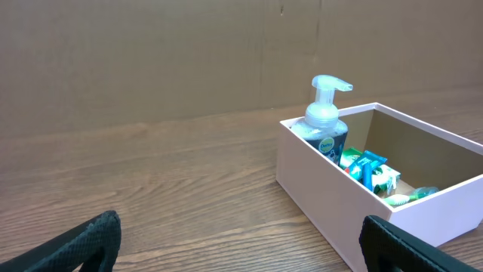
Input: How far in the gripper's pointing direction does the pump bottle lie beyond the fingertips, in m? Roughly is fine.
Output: The pump bottle: 0.22 metres.
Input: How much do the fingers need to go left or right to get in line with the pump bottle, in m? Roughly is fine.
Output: From here, 0.10 metres to the right.
